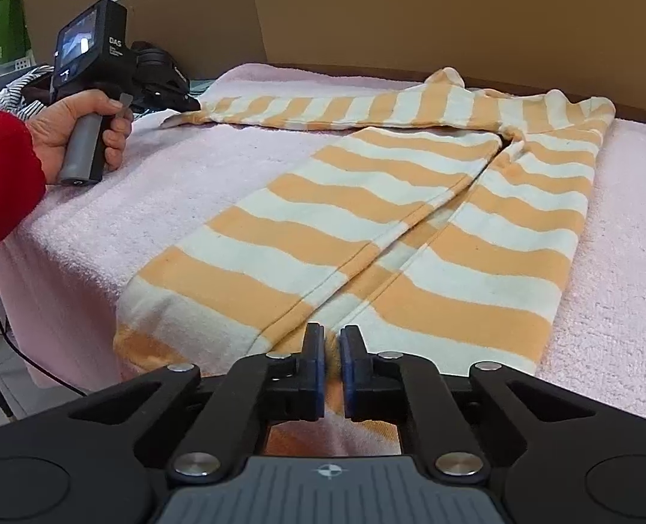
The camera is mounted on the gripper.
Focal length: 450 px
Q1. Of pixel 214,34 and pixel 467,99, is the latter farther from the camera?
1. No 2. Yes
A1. 1.

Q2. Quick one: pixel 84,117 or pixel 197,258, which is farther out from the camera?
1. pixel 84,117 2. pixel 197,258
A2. 1.

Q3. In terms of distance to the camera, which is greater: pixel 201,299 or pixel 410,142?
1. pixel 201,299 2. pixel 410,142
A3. 2.

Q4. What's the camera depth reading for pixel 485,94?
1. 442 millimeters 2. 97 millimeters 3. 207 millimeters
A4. 1.

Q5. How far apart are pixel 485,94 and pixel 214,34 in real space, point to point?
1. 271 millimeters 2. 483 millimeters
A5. 2.

